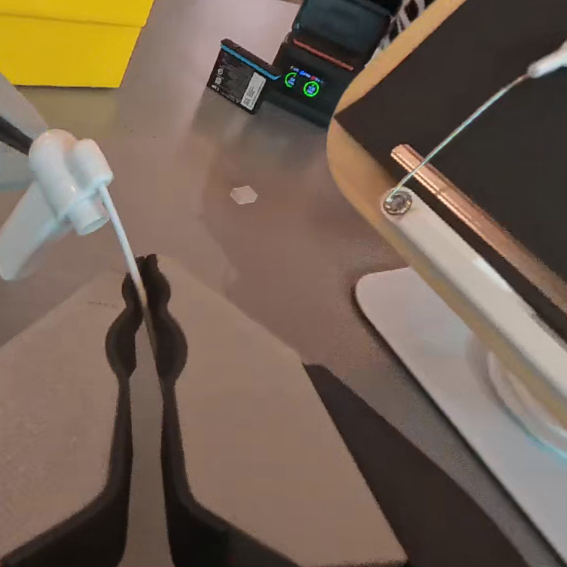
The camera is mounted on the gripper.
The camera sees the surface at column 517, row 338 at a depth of 23.4cm.
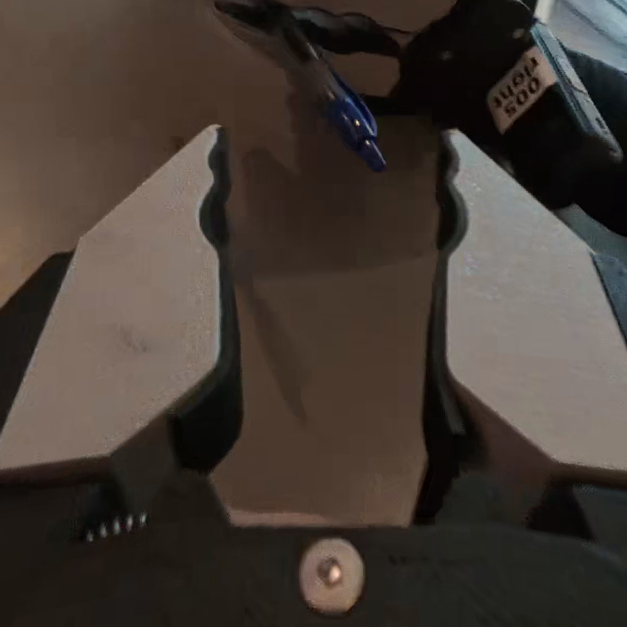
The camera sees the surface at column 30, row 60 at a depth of 26.6cm.
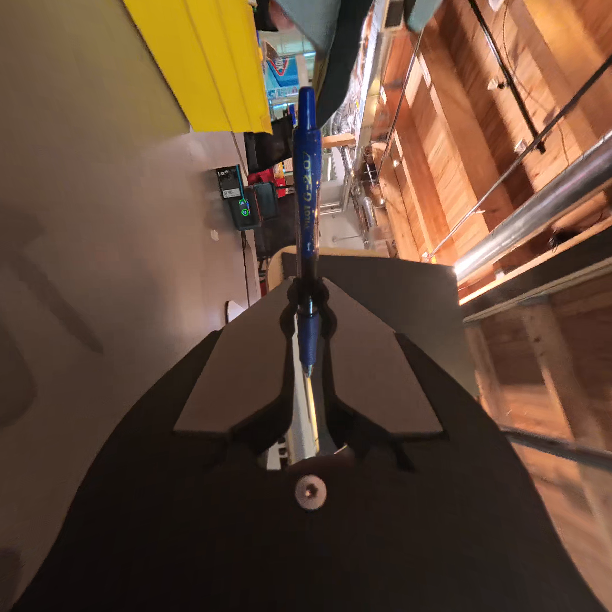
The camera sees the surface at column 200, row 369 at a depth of 8.1cm.
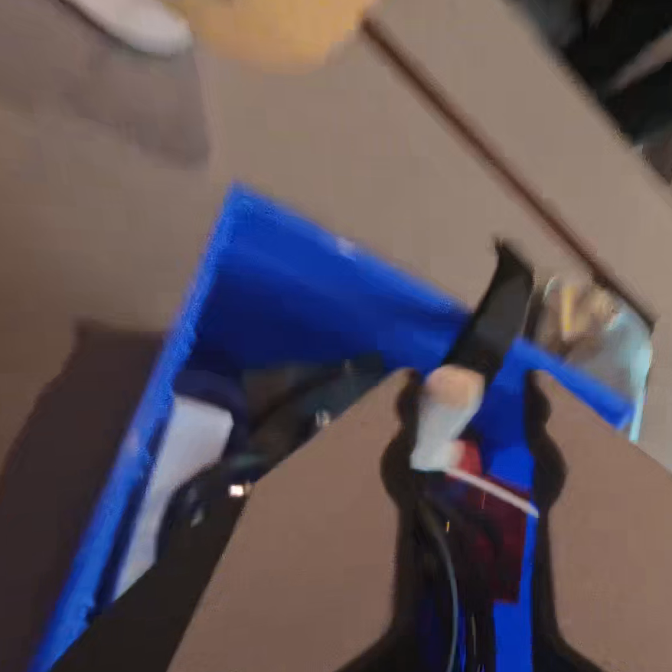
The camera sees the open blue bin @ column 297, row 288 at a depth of 26.8cm.
